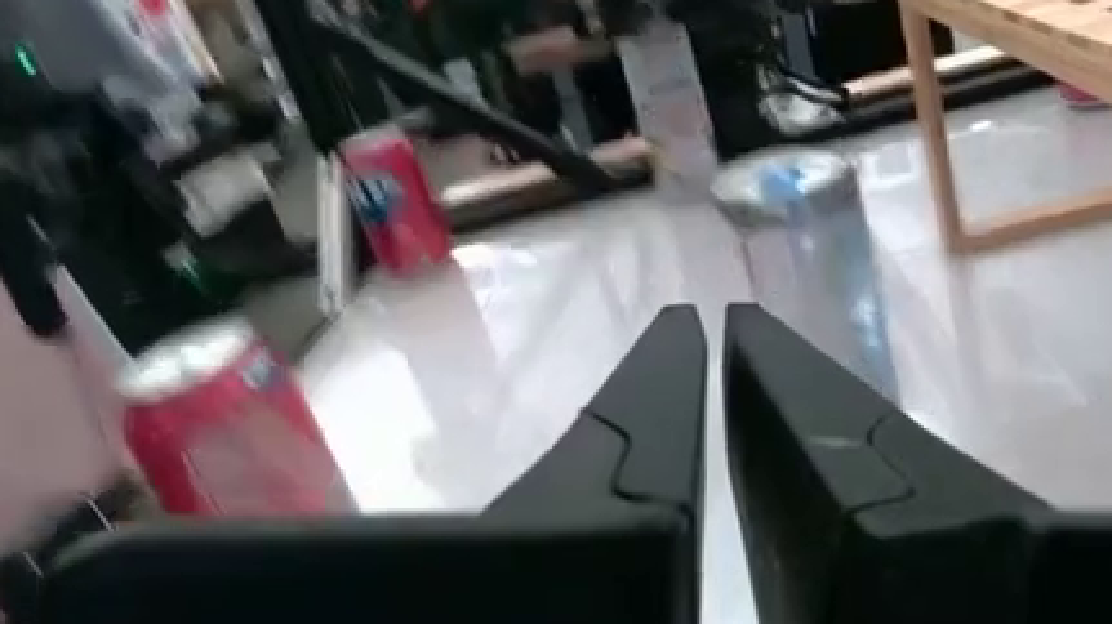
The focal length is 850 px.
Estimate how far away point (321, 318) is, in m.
0.706
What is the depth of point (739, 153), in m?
0.751
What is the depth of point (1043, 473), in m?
0.319
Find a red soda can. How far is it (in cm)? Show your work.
Location: (396, 210)
Endpoints: (363, 136), (424, 267)
Span in the image = √((424 - 363)² + (267 - 136)²) = 145 px
True span ≈ 12.0 cm
Distance = focal length · true span / span in the image = 850 · 12.0 / 145 = 70.3 cm
